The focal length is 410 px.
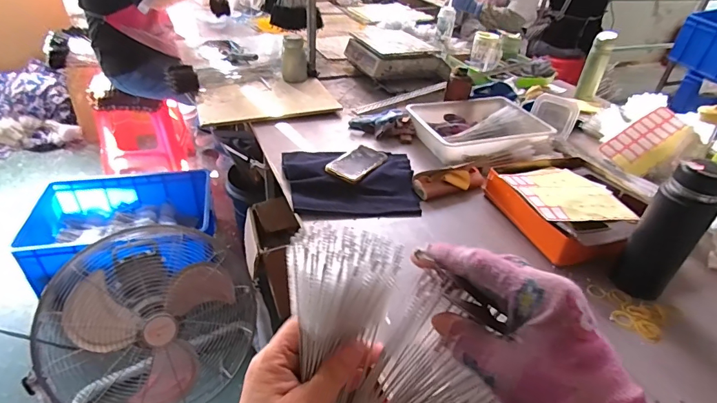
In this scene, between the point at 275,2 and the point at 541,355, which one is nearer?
the point at 541,355

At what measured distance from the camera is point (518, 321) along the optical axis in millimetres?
225

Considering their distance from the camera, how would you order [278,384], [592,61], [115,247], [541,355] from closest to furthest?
[541,355], [278,384], [115,247], [592,61]

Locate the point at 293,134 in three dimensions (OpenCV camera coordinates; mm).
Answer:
(-168, -174, 1060)

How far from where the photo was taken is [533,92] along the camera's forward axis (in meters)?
1.19

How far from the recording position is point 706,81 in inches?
77.63

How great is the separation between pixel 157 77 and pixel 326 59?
64.3 centimetres

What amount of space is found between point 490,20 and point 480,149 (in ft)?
3.67

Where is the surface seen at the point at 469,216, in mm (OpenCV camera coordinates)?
(227, 31, 835)

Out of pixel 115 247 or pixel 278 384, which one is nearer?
pixel 278 384

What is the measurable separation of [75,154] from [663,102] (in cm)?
243.9

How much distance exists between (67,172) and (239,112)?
1312 millimetres

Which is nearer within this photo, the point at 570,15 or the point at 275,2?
the point at 275,2

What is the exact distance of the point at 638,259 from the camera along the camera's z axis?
65.5 cm

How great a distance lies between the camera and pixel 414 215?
831 mm

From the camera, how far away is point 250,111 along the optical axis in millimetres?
1131

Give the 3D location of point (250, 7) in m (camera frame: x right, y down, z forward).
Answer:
(-0.505, -0.912, 1.928)

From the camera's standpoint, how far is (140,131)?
2.07 m

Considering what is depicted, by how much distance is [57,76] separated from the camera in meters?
1.93

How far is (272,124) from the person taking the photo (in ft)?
3.54

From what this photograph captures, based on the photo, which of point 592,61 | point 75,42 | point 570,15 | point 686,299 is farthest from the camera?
point 570,15

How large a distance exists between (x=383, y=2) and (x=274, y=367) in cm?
232.4

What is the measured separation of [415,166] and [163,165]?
4.416ft
